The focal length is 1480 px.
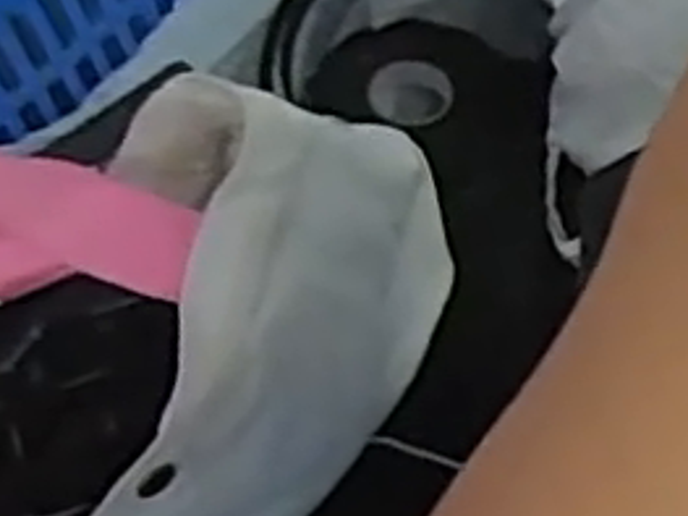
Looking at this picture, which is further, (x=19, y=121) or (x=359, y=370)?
(x=19, y=121)

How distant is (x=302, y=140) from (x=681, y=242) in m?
0.233

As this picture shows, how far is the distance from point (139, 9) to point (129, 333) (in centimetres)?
27.0

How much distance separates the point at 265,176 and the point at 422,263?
15.0cm

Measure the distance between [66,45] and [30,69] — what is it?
1.9 centimetres

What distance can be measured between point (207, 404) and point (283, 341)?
35 mm

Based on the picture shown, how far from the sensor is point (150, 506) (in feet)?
1.376

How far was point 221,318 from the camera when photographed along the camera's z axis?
408 millimetres

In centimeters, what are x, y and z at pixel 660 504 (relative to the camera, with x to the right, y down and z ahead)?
(3.9, 3.0, 17.8)

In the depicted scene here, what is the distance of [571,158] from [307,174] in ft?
0.620

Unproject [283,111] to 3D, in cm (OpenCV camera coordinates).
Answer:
(-1.6, -4.1, 41.9)

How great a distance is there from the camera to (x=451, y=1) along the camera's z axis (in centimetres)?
68.3

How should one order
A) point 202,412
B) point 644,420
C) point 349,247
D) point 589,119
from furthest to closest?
point 589,119 → point 349,247 → point 202,412 → point 644,420

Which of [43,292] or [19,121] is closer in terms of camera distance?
[43,292]

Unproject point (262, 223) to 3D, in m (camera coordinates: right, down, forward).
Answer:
(-0.022, -0.009, 0.413)

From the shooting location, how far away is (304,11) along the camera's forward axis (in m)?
0.688

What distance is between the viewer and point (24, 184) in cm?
40.6

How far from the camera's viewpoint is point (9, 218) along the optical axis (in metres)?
0.407

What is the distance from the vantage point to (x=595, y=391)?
0.194m

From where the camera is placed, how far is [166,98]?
42.1 centimetres

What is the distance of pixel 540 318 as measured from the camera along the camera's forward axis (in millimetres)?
577

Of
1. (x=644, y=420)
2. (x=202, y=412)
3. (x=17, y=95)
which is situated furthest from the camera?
(x=17, y=95)

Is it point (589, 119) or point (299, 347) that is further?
point (589, 119)
